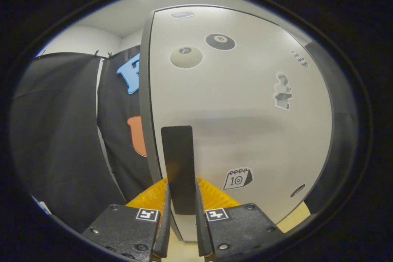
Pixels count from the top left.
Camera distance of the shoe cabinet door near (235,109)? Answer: 13.1 centimetres from the camera.
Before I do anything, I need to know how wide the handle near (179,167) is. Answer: It's about 3.0 centimetres across.
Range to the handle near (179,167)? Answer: 12.0 centimetres.
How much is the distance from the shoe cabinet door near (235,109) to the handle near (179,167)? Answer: 10.1 centimetres
